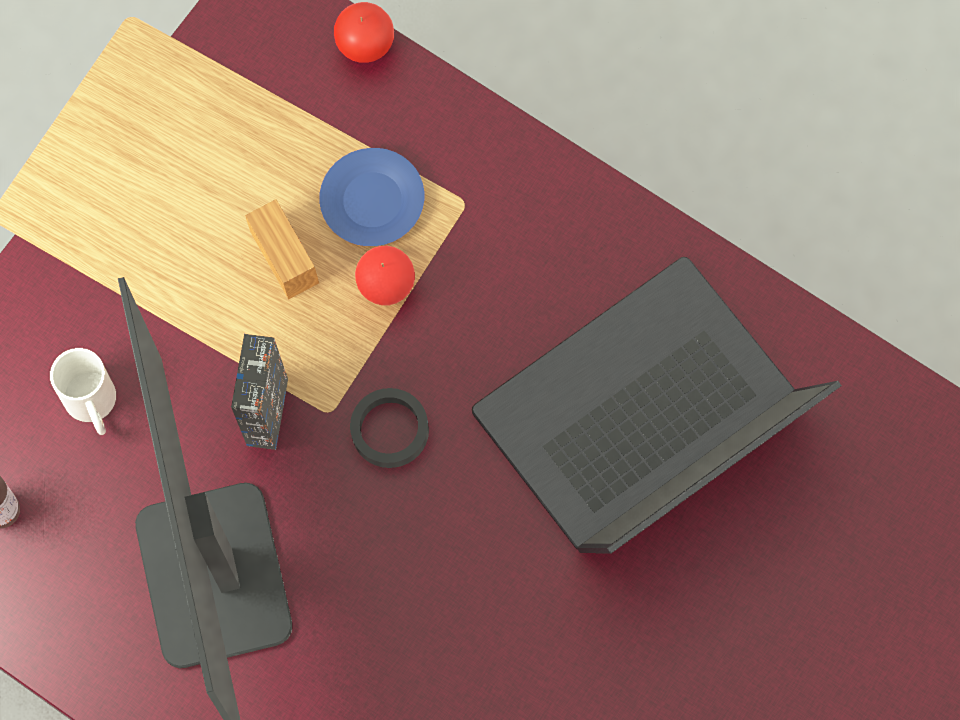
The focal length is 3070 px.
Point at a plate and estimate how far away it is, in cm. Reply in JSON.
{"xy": [371, 197], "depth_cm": 408.7}
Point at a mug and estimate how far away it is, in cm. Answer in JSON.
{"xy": [83, 386], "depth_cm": 402.4}
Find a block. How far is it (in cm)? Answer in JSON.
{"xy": [282, 249], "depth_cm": 400.4}
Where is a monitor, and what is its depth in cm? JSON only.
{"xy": [207, 549], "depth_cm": 372.0}
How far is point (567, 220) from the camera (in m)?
4.071
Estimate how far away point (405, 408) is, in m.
4.000
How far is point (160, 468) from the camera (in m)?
3.514
